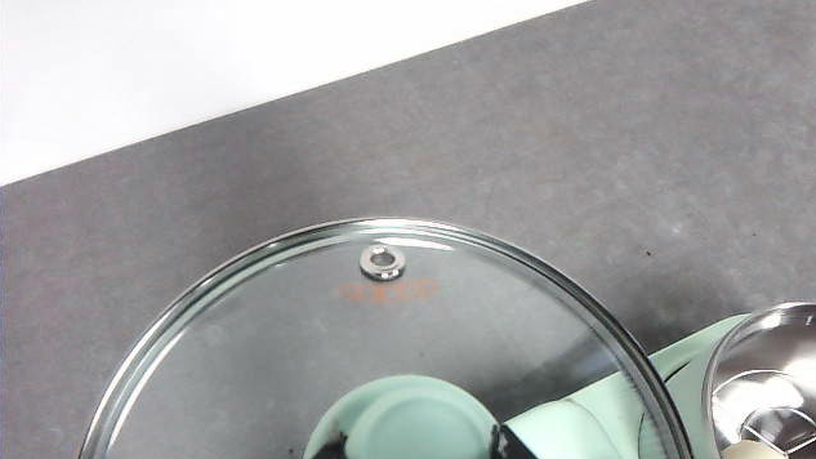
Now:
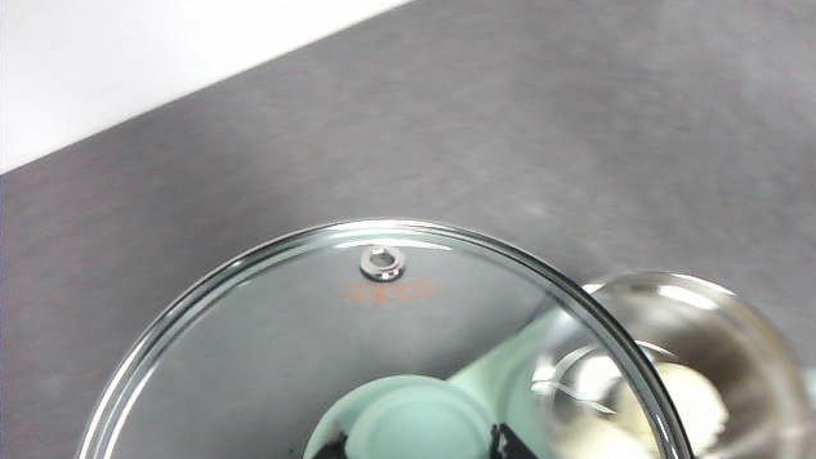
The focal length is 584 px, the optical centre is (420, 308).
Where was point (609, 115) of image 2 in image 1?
[755, 144]
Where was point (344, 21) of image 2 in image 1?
[499, 23]
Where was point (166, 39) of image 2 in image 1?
[343, 23]
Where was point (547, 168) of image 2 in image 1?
[689, 189]
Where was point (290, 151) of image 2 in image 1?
[437, 144]
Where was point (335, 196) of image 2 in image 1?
[478, 192]
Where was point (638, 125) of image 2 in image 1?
[785, 158]
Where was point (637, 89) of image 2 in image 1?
[785, 122]
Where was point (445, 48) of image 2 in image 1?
[594, 60]
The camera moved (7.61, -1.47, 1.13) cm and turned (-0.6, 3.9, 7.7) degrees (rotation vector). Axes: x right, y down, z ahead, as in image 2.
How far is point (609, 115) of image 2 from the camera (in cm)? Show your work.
Same point in image 1: (755, 144)
Lens distortion: small
Without the rotation = (755, 144) rotated by (0.6, -3.9, -7.7) degrees = (681, 104)
Disparity in x = 681 - 609 = 72 px
Pixels from centre = 681 - 420 = 261 px
Depth = (focal length * move right - pixels from centre * move ahead) / disparity = (584 * 7.61 - 261 * 1.13) / 72 = (4444.24 - 294.93) / 72 = 4149.31 / 72 = 57.6 cm
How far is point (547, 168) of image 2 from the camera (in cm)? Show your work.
Same point in image 1: (689, 189)
Lens distortion: small
Without the rotation = (689, 189) rotated by (0.6, -3.9, -7.7) degrees = (625, 154)
Disparity in x = 625 - 547 = 78 px
Pixels from centre = 625 - 420 = 205 px
Depth = (focal length * move right - pixels from centre * move ahead) / disparity = (584 * 7.61 - 205 * 1.13) / 78 = (4444.24 - 231.65) / 78 = 4212.59 / 78 = 54.0 cm
